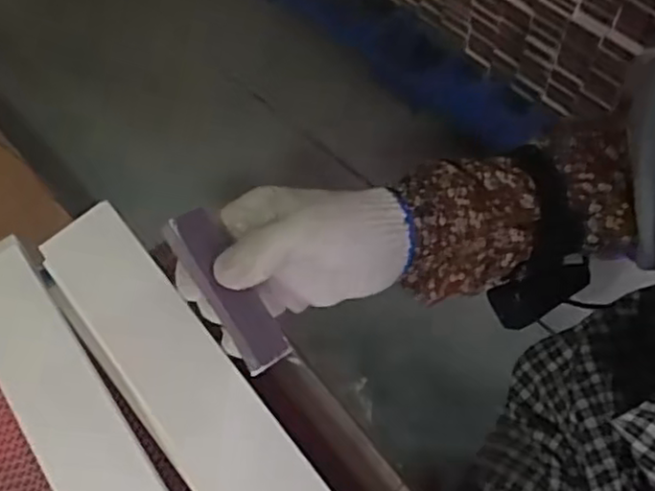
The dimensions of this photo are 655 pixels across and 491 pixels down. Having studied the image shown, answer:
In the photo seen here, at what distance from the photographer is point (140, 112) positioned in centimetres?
162.5

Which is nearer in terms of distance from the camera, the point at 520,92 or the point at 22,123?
the point at 520,92

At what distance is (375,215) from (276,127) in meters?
1.18

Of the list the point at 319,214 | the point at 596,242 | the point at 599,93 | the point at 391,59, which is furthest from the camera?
the point at 391,59

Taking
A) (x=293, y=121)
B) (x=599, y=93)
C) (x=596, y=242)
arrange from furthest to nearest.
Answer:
(x=293, y=121), (x=599, y=93), (x=596, y=242)

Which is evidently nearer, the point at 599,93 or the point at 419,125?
the point at 599,93

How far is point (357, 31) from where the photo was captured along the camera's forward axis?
52.66 inches

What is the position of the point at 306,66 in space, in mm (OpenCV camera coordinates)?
(-45, -374, 1429)

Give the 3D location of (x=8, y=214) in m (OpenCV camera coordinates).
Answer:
(-0.577, -0.056, 1.210)

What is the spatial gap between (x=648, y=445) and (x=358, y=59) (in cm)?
111.3

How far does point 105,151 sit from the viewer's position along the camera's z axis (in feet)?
5.60

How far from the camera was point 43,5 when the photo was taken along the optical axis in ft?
5.16

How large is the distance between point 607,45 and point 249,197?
2.503 ft

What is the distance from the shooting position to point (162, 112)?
1612mm

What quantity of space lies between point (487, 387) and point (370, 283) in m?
0.82

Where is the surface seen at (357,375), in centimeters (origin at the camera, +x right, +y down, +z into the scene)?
(5.0, 22.1, 116.4)

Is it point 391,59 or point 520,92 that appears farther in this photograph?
point 391,59

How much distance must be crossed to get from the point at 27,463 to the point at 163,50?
1.17 meters

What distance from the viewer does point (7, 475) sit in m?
0.48

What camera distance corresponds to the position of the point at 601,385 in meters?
0.51

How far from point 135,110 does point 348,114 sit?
569mm

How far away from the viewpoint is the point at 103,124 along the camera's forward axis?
1662 mm

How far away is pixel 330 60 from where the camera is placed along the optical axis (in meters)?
1.39
